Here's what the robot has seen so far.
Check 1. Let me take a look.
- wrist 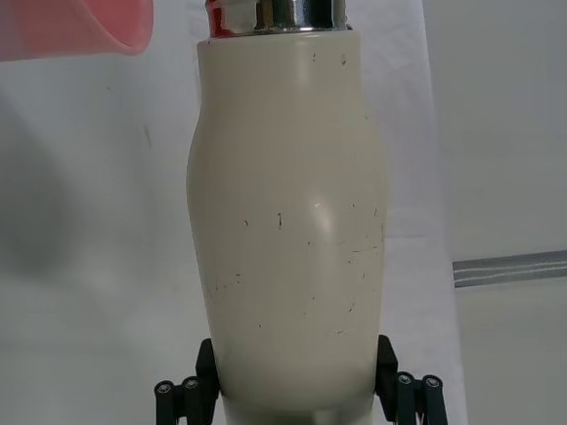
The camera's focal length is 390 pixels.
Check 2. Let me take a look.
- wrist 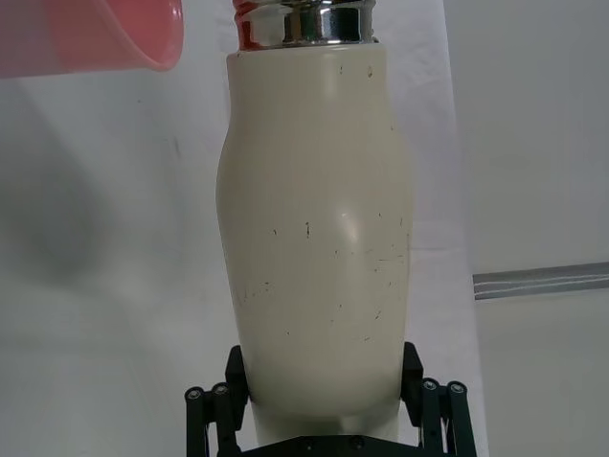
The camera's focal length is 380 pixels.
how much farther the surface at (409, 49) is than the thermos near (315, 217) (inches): 16.3
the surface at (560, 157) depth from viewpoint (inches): 27.9
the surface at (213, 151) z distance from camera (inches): 16.9
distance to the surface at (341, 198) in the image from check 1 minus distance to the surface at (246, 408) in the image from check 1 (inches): -1.3
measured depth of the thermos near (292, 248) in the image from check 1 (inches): 4.4
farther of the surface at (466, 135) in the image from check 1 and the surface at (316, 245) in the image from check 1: surface at (466, 135) in the image from check 1
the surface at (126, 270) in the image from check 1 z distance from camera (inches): 10.4
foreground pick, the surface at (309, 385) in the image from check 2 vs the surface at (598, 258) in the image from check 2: surface at (309, 385) in the image from check 2
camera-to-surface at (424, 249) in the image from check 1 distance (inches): 20.9
